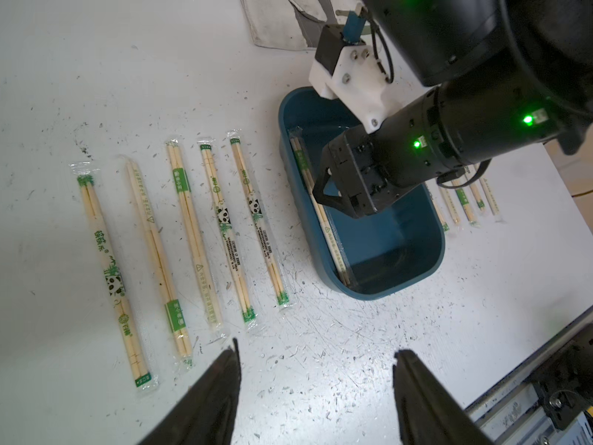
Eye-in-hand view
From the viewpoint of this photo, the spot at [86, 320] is 24.7cm away.
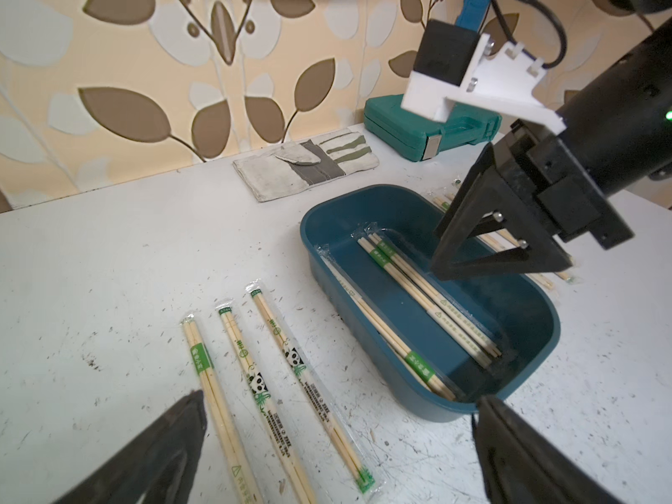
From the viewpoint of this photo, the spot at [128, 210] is 41.7cm away.
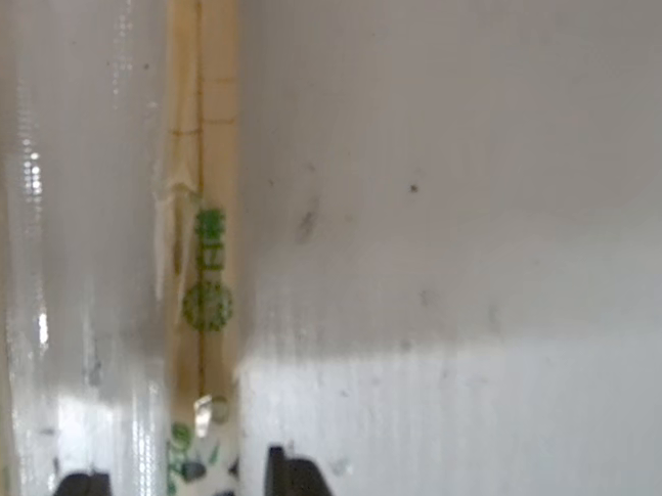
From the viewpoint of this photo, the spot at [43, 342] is 10.2cm away.
